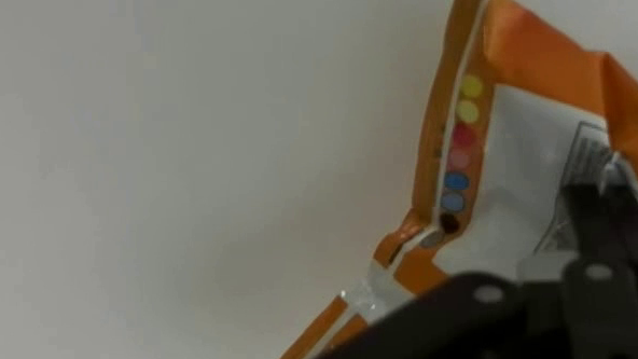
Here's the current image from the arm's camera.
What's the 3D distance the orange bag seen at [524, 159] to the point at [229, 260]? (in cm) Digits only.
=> 11.0
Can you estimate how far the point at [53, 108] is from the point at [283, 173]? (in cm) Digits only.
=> 6.8
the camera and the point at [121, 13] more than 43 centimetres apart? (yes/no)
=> no
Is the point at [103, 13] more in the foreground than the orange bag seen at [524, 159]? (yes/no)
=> no
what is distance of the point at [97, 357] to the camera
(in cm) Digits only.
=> 26.5
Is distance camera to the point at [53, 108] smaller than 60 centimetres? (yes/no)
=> yes
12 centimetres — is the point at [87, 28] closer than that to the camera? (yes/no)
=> no
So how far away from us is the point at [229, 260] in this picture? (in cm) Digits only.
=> 24.5
